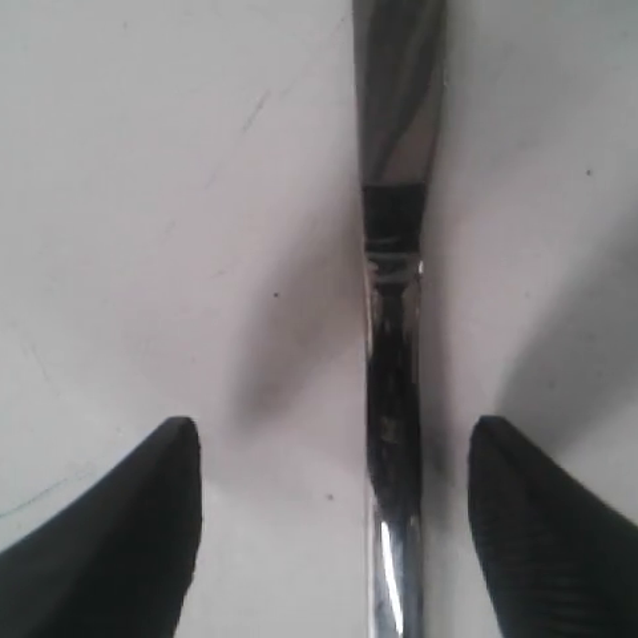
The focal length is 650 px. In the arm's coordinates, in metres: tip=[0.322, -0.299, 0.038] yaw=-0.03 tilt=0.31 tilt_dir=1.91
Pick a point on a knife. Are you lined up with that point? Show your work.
Knife: at (398, 32)
Where the gripper would land: (341, 444)
Gap right in the picture ≈ 0.010 m
Gap up in the picture ≈ 0.078 m
Picture right, in the arm's axes = (cos(yaw), sin(yaw)) = (cos(-0.03), sin(-0.03)) = (1.000, -0.030)
Picture up, in the arm's axes = (-sin(yaw), cos(yaw)) = (0.030, 1.000)
Move = gap right × picture right + gap up × picture up = 0.010 × (1.000, -0.030) + 0.078 × (0.030, 1.000) = (0.012, 0.078) m
Target = tip + move = (0.322, -0.299) + (0.012, 0.078) = (0.334, -0.221) m
Distance to move = √(0.012² + 0.078²) = 0.079 m
Lined up (within 0.02 m)? 0.079 ≥ 0.02, so no
